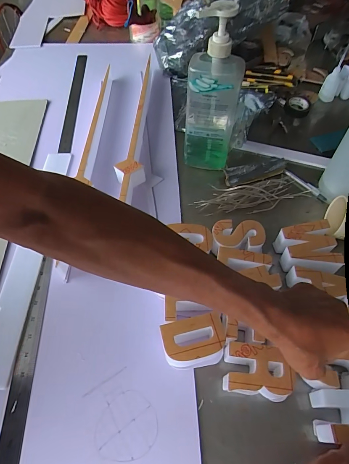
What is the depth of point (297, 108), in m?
0.706
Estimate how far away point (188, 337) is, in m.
0.375
